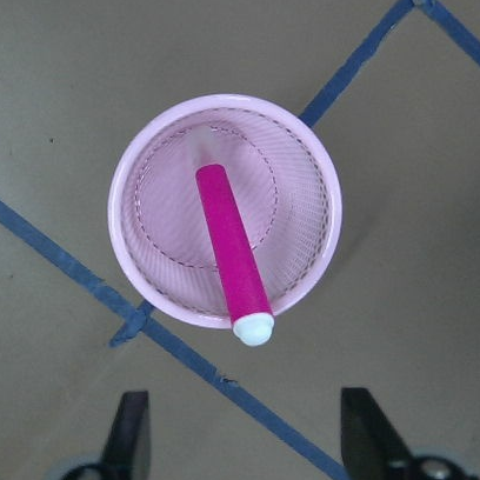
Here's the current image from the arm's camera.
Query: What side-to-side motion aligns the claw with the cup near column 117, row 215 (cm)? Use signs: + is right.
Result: -4.5
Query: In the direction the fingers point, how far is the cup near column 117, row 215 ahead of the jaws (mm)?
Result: 53
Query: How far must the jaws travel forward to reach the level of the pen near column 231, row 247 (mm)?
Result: 62
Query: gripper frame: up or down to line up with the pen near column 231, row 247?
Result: up
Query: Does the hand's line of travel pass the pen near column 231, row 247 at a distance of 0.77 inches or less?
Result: No.
